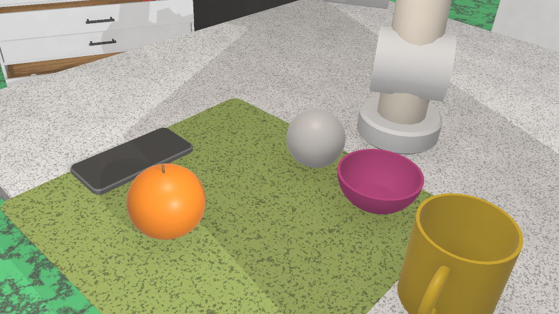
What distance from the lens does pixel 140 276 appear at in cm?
49.0

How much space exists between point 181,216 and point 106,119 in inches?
11.68

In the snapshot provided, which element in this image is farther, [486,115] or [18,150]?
[486,115]

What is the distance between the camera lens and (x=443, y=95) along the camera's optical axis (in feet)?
2.092

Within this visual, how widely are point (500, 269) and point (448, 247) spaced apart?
0.328 ft

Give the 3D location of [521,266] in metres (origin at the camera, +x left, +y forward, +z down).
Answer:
(-0.249, 0.524, 0.113)

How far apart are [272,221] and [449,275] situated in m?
0.213

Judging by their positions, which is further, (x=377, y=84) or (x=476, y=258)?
(x=377, y=84)

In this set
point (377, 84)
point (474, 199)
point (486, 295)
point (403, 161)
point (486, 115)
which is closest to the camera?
point (486, 295)

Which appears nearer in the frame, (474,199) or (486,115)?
(474,199)

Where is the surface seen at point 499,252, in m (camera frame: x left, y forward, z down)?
(-0.201, 0.463, 0.087)

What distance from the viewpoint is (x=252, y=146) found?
0.684 metres

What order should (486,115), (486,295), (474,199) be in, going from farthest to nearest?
1. (486,115)
2. (474,199)
3. (486,295)

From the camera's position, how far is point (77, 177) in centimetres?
60.4

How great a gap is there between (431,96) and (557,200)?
19.6cm

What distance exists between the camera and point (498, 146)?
0.712 meters

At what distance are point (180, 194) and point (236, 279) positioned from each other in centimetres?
9.8

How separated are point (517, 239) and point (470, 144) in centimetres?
30.2

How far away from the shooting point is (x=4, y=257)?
1456 millimetres

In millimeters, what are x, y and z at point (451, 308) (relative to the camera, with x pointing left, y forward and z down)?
(-146, 432, 129)

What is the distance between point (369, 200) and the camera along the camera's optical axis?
1.777 ft

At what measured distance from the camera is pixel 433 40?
0.625m

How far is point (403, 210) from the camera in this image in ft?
1.926
